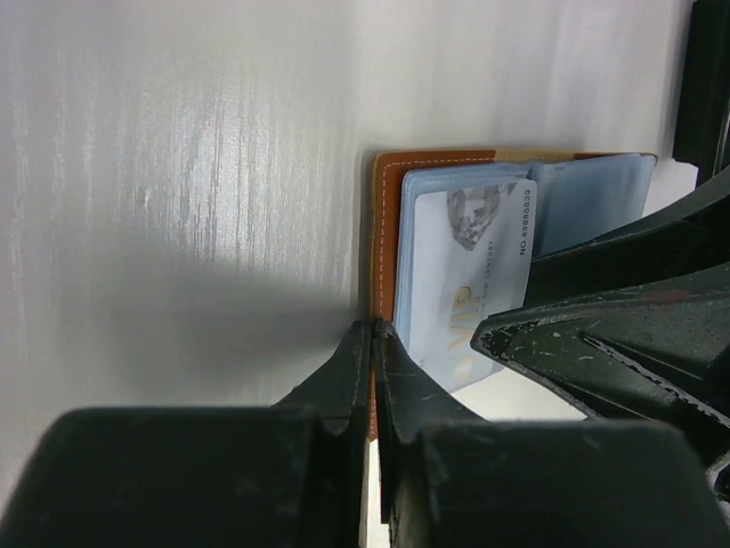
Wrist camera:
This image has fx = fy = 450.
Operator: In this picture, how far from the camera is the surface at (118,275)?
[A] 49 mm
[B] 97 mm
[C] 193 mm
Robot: B
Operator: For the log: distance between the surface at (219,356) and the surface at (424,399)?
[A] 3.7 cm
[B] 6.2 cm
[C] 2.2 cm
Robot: B
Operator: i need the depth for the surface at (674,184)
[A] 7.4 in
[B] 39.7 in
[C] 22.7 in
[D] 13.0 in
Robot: D
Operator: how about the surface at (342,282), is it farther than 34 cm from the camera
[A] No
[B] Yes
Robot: A
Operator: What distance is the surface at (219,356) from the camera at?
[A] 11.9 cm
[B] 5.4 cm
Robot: A
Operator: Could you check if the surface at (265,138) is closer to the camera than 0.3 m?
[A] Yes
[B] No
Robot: A
